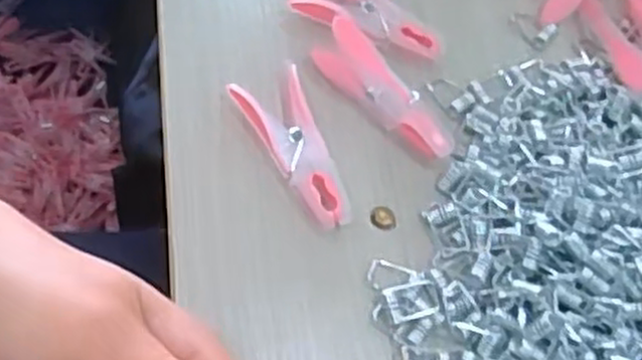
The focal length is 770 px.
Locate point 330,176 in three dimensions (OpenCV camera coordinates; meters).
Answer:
(0.004, -0.002, 0.347)

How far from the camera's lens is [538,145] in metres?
0.373

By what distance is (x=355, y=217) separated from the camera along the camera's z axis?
348mm

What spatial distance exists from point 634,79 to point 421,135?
123 mm

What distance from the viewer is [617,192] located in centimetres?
35.3

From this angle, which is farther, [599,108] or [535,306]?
[599,108]

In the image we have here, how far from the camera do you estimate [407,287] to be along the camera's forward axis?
334mm

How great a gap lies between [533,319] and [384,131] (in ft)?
0.350

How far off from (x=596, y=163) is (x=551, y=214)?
3.4cm

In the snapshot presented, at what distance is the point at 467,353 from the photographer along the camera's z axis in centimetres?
32.8

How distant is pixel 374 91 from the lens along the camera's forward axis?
14.29 inches

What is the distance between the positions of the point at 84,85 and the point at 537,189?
2.985 feet

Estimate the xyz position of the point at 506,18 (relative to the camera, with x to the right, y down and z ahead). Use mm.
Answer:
(99, -87, 424)

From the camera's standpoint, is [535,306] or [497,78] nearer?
[535,306]

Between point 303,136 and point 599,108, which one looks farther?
point 599,108

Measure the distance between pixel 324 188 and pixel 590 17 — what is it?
0.614 feet

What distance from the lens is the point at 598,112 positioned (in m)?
0.387

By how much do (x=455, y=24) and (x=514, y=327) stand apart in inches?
6.71

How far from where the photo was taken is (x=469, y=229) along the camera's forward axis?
35.1 centimetres

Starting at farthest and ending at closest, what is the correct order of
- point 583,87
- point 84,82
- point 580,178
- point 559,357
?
1. point 84,82
2. point 583,87
3. point 580,178
4. point 559,357

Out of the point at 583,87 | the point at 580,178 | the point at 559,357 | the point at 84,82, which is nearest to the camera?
the point at 559,357

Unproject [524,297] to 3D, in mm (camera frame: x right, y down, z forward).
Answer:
(83, 48, 333)

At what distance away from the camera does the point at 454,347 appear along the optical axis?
0.329 meters
